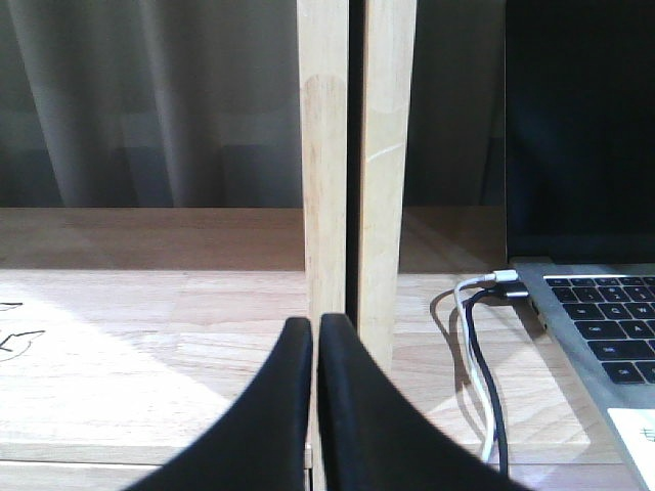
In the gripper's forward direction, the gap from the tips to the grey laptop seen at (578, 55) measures 32.0 cm.
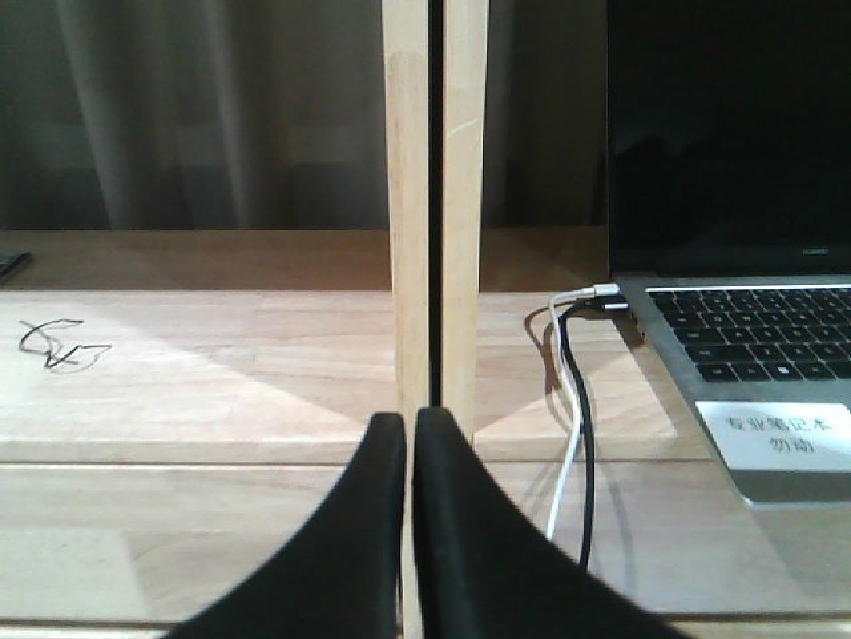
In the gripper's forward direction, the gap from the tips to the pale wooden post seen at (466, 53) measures 18.7 cm.
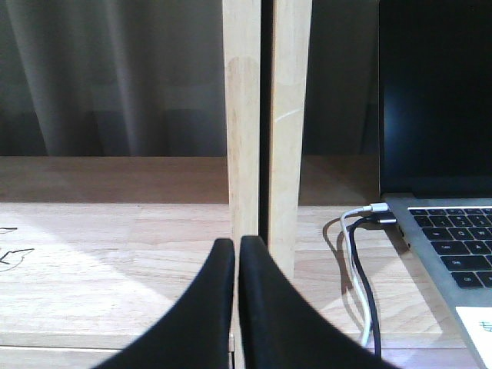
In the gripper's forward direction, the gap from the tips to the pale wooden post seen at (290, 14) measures 9.5 cm.
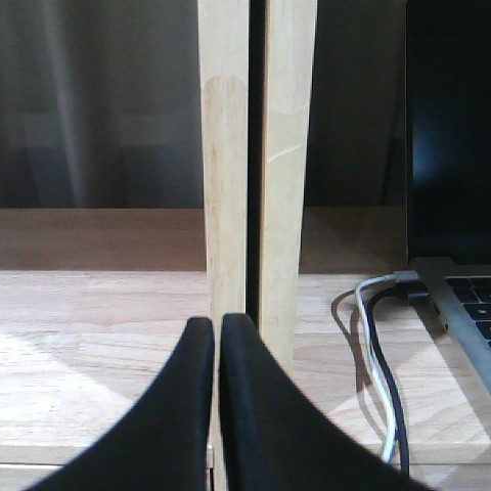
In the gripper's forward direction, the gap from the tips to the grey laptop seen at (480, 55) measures 32.1 cm.
